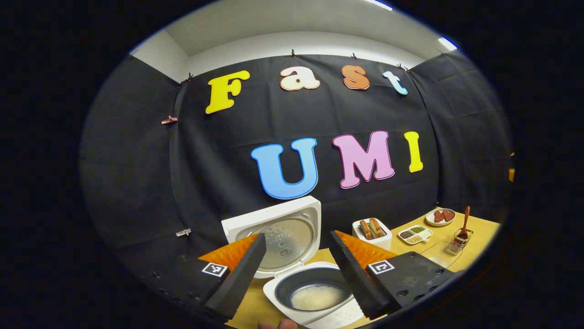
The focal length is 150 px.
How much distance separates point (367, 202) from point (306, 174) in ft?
1.235

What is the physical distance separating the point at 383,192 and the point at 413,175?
0.898 ft

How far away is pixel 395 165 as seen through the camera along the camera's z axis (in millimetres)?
692

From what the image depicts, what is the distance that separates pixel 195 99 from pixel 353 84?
1.023 m

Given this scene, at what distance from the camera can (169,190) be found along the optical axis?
576mm

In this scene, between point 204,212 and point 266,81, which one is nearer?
point 204,212

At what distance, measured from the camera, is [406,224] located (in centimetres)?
60.5

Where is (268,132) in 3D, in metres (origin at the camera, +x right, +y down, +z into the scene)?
(-0.122, -0.199, 0.711)

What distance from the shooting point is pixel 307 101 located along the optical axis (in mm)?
731

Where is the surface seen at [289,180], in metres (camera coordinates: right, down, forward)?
(-0.015, 0.069, 0.699)

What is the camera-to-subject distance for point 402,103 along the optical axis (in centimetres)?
70.5

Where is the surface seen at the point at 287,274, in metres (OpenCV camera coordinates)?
(-0.015, 0.341, 0.308)

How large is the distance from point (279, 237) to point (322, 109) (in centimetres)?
72.0

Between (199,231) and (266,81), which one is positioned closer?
(199,231)

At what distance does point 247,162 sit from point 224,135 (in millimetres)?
222

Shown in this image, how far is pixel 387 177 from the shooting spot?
0.694 m

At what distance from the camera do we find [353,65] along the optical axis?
2.418ft

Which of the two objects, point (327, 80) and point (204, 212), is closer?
point (204, 212)

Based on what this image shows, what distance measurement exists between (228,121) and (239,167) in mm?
299

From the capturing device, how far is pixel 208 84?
716 millimetres

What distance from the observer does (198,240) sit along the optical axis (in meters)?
0.616
